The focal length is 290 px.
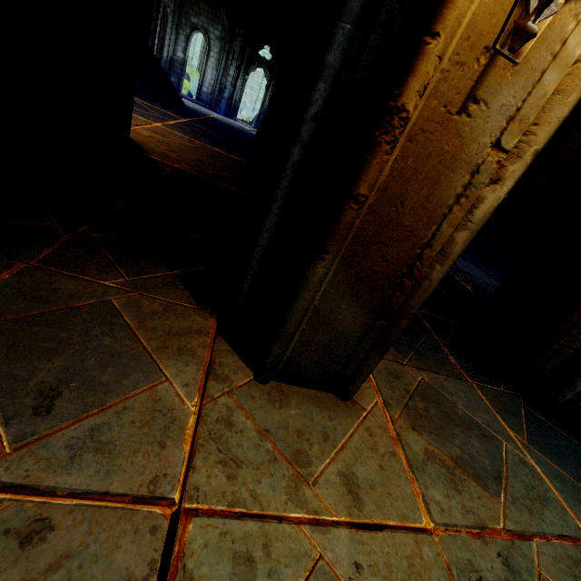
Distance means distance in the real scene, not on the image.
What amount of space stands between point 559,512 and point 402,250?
182 cm

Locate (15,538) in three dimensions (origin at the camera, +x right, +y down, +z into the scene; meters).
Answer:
(-0.76, 0.69, 0.81)

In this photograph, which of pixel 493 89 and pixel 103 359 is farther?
pixel 103 359

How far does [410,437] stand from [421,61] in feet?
5.80

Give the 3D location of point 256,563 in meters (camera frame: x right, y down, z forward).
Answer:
(-0.11, 0.89, 0.95)

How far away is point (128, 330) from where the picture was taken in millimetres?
1516

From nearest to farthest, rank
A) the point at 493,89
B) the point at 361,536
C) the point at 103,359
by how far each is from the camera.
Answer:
the point at 493,89, the point at 361,536, the point at 103,359

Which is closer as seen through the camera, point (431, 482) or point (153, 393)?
point (153, 393)

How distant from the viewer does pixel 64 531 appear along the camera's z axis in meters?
0.86

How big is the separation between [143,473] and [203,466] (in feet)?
0.70

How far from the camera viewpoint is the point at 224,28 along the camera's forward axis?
13.7 metres

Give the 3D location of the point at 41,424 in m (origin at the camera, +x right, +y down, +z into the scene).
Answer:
(-0.88, 0.47, 1.03)

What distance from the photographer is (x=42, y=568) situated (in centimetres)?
78

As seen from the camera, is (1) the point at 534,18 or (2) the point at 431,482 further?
(2) the point at 431,482

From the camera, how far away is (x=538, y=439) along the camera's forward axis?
218 centimetres

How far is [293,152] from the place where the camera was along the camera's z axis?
4.24 ft

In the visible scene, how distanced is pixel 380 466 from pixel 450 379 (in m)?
1.28

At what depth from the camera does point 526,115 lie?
3.36 ft

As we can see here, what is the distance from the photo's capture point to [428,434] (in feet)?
5.78

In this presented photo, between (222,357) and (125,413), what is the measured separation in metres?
0.56

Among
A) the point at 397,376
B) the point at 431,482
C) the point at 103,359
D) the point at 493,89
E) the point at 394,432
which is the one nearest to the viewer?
the point at 493,89

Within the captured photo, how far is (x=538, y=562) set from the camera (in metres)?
1.37

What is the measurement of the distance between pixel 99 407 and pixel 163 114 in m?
8.73
